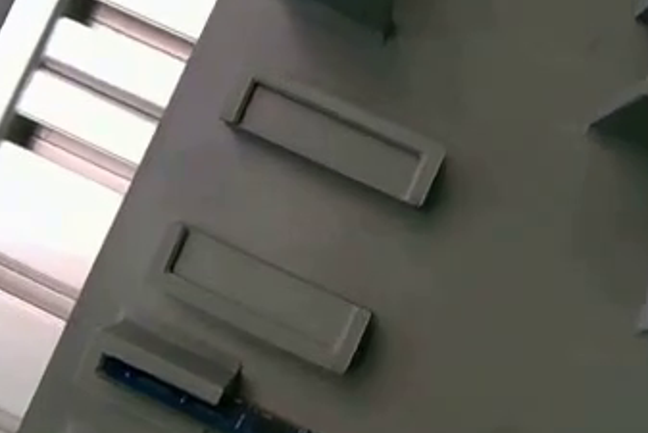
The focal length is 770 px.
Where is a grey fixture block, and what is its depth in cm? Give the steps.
Position in the image: (310, 124)
Opposite edges: (239, 92), (435, 178)
Size in pixels = sqrt((435 - 239)^2 + (178 - 92)^2) = 214 px
Physical size: about 5.6 cm
Distance from the camera = focal length * physical size / size in pixels = 770 * 5.6 / 214 = 20.1 cm
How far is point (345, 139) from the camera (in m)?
0.20
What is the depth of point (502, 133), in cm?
20.7
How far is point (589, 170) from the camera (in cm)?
20.6
